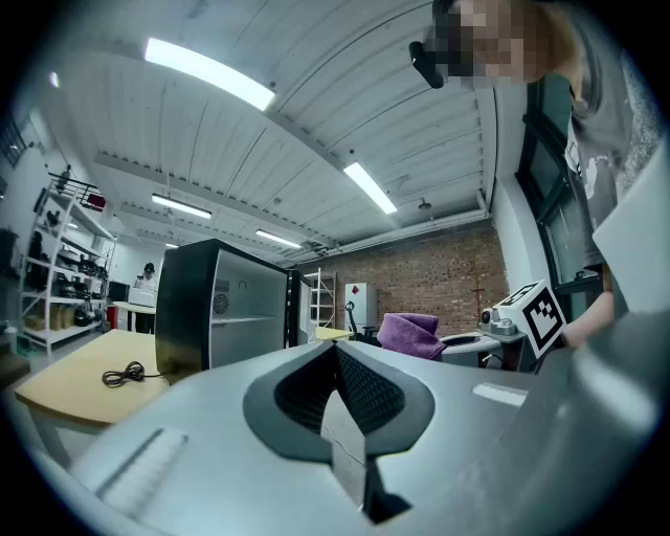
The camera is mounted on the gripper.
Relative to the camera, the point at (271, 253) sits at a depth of 4857 millimetres.
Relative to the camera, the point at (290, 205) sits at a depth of 2872 millimetres.
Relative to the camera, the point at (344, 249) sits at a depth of 4072 millimetres.
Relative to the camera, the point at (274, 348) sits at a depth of 640 millimetres.
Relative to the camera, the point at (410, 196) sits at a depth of 2440 millimetres.
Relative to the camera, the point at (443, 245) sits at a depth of 2709 millimetres.
